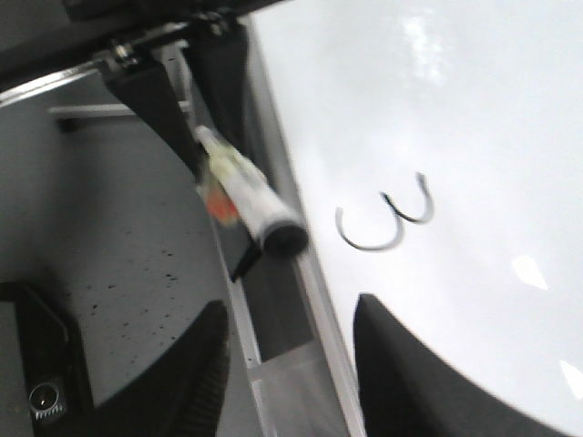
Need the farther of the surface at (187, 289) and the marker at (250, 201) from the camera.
surface at (187, 289)
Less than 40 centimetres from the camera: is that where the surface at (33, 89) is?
yes
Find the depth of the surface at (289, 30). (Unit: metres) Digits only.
0.406
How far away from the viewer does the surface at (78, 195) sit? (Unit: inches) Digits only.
47.5
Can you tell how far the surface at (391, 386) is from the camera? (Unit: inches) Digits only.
3.3
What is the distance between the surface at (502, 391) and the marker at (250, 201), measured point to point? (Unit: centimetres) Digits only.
22.7
